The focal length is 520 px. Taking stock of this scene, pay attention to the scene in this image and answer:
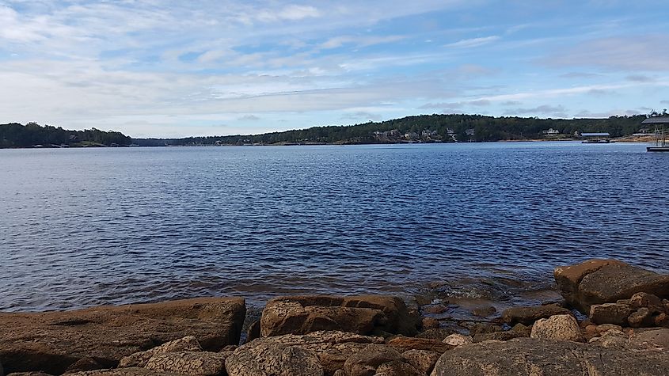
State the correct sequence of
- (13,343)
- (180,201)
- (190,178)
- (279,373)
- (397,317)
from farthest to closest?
(190,178) > (180,201) > (397,317) > (13,343) > (279,373)

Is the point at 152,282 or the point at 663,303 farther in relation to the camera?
the point at 152,282

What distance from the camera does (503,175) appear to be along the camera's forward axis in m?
68.4

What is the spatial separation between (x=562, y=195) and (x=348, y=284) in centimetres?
3142

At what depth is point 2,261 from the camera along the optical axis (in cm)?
2270

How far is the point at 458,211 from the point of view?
35469 millimetres

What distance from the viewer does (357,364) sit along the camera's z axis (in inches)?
347

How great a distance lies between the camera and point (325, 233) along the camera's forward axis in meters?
28.0

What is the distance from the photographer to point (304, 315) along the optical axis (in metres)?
11.9

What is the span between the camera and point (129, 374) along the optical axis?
7.99 metres

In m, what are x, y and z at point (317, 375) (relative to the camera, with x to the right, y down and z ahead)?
(-0.26, 2.93, 8.18)

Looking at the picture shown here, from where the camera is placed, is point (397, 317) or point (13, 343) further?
point (397, 317)

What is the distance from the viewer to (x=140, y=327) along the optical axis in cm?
1149

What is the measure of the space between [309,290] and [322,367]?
30.9 ft

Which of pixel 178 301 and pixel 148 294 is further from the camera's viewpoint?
pixel 148 294

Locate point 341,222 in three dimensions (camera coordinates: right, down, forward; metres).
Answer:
(0.43, 2.07, 31.89)

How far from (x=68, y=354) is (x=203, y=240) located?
666 inches

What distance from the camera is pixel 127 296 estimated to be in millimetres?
17922

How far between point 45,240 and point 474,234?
22.3m

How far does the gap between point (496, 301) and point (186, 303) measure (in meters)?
9.53

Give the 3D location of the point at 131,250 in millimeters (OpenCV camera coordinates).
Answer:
(-9545, 2934, 24578)

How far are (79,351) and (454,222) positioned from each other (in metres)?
24.3

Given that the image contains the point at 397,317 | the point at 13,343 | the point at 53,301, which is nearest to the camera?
the point at 13,343
